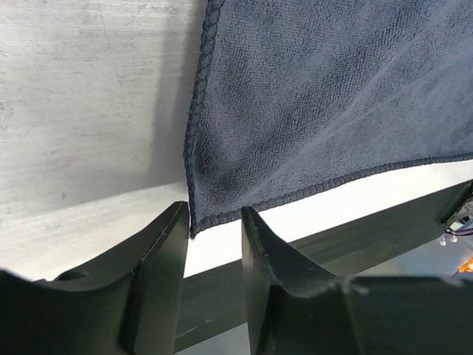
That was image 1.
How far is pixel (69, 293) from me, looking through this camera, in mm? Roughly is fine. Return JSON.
{"answer_mm": 41}
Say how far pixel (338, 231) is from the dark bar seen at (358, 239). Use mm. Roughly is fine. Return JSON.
{"answer_mm": 49}
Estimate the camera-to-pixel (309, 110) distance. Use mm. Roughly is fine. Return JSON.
{"answer_mm": 156}
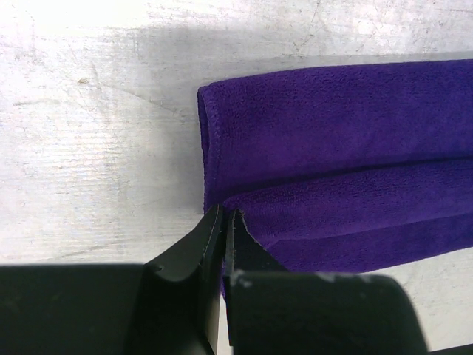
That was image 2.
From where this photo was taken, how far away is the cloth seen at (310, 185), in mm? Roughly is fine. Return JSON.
{"answer_mm": 171}
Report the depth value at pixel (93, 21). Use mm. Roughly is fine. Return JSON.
{"answer_mm": 129}
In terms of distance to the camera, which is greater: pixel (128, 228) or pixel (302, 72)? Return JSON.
{"answer": "pixel (128, 228)"}
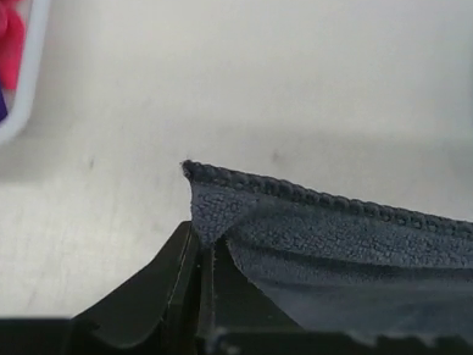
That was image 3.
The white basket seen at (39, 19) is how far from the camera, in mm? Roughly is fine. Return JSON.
{"answer_mm": 383}
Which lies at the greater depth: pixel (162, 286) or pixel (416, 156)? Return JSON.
{"answer": "pixel (416, 156)"}
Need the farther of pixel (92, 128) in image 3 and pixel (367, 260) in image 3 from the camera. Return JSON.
{"answer": "pixel (92, 128) in image 3"}
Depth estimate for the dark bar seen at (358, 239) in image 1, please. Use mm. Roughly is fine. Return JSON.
{"answer_mm": 340}
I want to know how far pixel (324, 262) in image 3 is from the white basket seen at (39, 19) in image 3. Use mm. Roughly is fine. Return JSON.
{"answer_mm": 328}
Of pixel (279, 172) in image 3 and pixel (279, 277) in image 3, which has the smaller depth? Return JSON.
{"answer": "pixel (279, 277) in image 3"}
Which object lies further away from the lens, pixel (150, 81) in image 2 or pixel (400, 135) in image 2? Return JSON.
{"answer": "pixel (400, 135) in image 2"}
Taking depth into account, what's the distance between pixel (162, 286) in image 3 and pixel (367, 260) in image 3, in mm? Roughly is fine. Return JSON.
{"answer_mm": 100}
